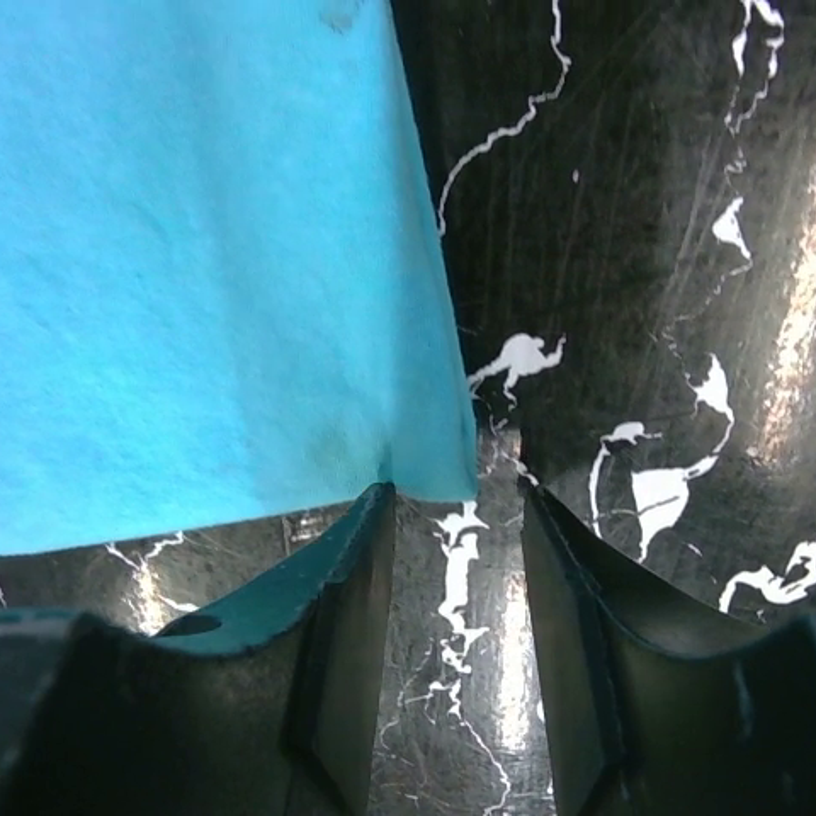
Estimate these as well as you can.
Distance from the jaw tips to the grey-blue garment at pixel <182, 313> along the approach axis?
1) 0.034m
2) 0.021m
2) 0.021m
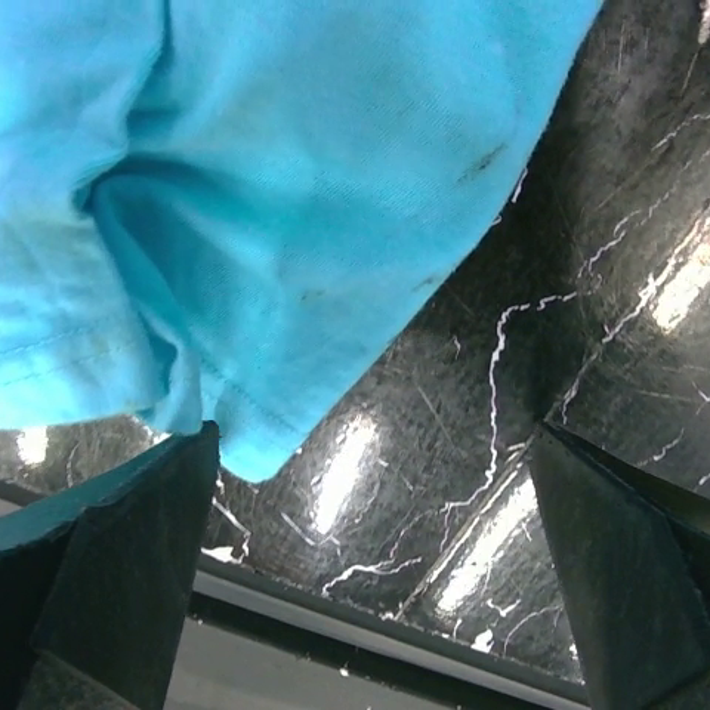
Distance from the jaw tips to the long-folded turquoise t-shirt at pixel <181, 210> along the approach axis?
0.021m
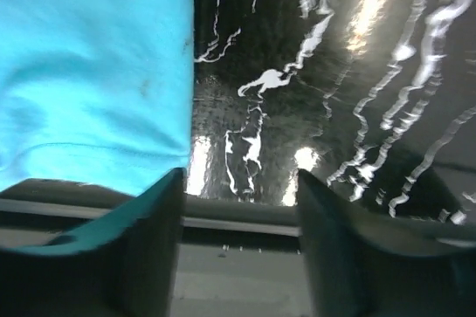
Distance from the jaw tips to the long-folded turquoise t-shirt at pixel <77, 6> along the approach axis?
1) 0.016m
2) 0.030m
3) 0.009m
2) 0.030m
